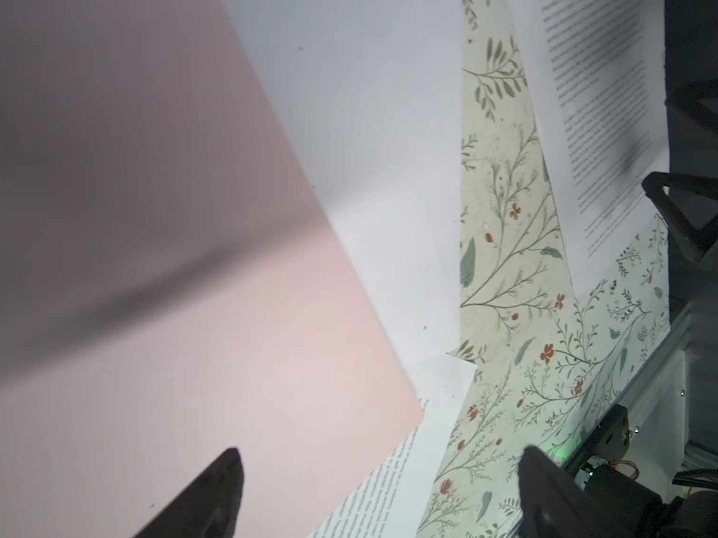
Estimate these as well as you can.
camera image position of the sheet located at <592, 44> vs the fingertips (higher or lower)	higher
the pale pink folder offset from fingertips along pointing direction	0.067 m
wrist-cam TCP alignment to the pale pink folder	0.100 m to the left, 0.070 m up
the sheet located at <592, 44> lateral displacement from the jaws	0.179 m to the right
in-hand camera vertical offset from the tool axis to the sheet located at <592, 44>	0.135 m up
